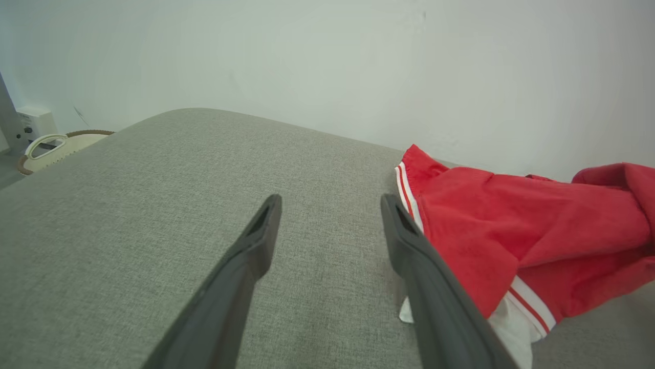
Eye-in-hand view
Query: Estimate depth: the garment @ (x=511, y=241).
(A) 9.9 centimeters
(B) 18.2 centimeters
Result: B
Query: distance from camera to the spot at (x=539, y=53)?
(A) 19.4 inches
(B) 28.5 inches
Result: A
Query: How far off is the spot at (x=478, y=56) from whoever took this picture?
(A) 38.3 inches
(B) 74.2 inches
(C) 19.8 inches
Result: C
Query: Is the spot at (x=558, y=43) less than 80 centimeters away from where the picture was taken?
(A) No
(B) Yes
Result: B
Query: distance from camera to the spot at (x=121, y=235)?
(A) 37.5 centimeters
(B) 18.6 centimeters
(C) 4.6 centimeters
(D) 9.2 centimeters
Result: B
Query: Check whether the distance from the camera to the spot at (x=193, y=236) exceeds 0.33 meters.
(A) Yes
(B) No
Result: B
